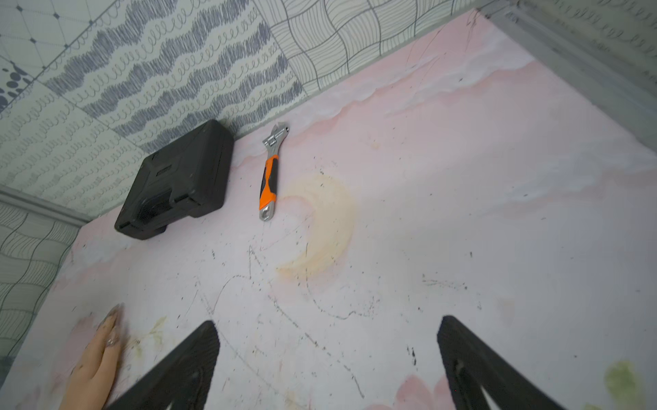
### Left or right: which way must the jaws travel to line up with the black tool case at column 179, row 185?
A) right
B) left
B

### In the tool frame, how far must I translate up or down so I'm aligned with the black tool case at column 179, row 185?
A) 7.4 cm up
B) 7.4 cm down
B

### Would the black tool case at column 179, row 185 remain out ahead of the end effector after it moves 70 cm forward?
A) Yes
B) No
B

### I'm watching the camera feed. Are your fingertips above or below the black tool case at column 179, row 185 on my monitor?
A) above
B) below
B

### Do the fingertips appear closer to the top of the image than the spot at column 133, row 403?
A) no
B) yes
B

